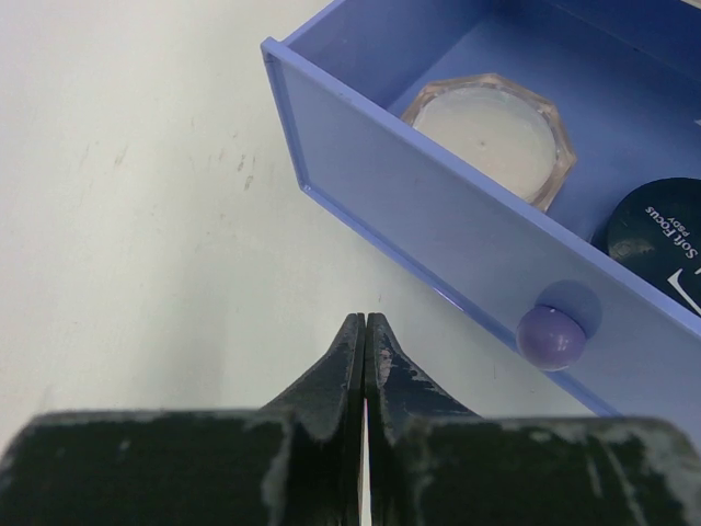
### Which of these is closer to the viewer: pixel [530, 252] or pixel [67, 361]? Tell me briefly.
It looks like pixel [530, 252] is nearer.

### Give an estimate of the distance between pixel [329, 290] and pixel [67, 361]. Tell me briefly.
0.145 m or so.

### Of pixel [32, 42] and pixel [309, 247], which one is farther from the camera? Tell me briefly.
I think pixel [32, 42].

